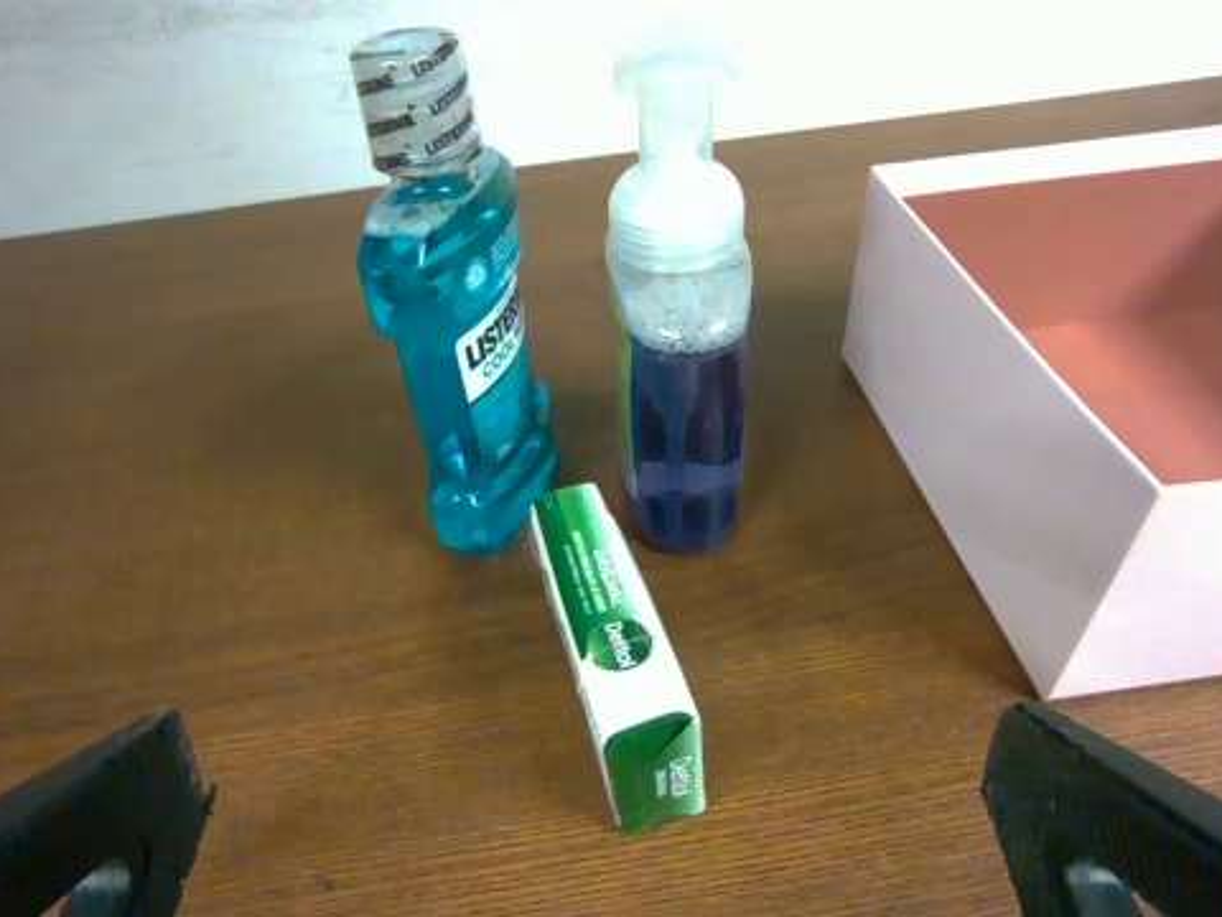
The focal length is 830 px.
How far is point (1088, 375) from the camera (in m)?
0.370
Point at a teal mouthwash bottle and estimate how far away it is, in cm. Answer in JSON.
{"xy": [439, 255], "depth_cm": 23.6}
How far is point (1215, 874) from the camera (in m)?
0.062
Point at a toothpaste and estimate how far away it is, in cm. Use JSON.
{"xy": [609, 625], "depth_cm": 22.1}
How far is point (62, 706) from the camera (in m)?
0.282
